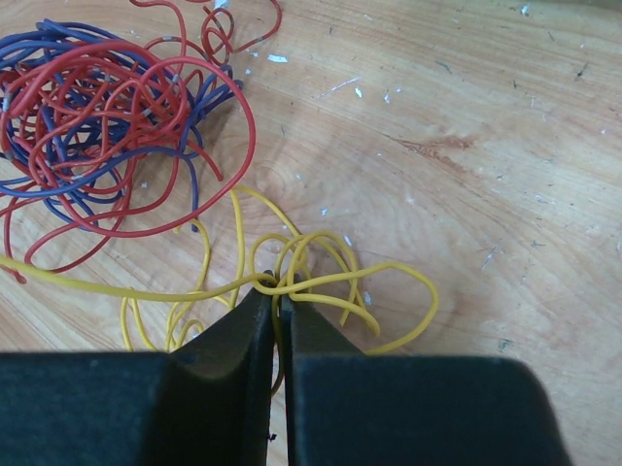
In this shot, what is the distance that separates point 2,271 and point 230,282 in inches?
5.26

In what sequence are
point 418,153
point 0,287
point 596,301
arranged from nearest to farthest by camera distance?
point 596,301 → point 418,153 → point 0,287

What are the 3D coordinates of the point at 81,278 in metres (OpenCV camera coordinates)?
(-0.105, 0.021, 0.188)

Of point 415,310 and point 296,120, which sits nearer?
point 415,310

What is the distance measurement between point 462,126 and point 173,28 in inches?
5.32

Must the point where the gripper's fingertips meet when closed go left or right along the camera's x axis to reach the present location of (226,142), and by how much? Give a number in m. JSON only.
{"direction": "left", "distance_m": 0.024}

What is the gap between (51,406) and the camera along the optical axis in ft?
0.10

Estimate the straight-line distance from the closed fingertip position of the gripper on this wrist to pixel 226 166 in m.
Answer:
0.06

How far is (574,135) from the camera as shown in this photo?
12.9cm

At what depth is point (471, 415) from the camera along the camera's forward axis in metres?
0.03

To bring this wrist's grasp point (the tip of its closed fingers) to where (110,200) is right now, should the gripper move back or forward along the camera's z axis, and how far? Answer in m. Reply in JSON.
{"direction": "forward", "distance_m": 0.030}

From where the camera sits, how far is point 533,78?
13.5cm

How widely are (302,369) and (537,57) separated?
0.466 ft

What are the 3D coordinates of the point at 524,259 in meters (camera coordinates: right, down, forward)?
(0.065, 0.008, 0.130)

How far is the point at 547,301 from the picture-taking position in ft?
0.41

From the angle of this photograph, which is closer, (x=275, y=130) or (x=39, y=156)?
(x=39, y=156)

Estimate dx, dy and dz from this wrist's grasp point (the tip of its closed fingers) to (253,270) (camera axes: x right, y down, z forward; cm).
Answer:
(-1.2, -0.5, 0.9)

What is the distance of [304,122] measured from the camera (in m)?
0.16

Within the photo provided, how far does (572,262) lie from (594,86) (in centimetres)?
5.4

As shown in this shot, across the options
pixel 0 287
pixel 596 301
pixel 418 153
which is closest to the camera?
pixel 596 301

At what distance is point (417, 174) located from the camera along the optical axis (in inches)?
5.64

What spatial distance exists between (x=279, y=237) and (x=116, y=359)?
0.12m

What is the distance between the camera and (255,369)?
0.247 ft

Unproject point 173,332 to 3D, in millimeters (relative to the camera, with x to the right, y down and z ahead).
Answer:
(-57, 41, 170)

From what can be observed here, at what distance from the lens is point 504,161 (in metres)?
0.14

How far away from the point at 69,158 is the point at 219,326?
9.3cm

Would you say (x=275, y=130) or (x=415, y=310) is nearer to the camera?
(x=415, y=310)
